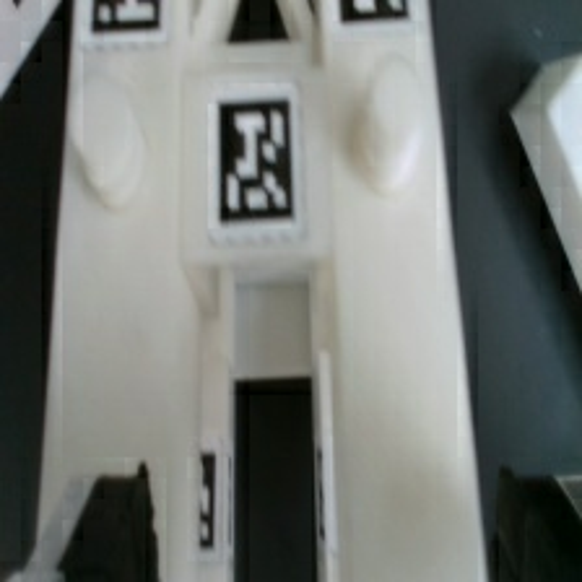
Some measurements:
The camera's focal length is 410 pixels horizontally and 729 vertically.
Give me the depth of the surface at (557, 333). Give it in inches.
8.5 in
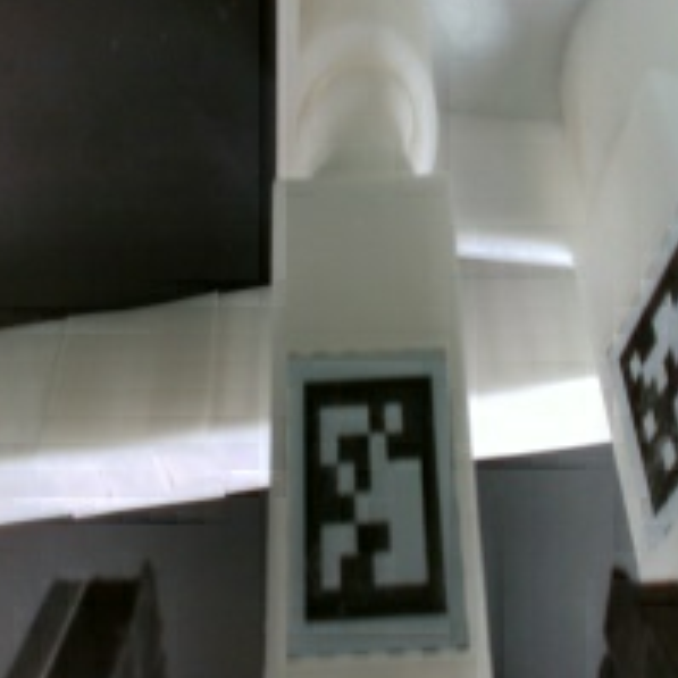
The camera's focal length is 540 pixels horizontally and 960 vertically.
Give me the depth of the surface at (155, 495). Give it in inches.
6.6 in
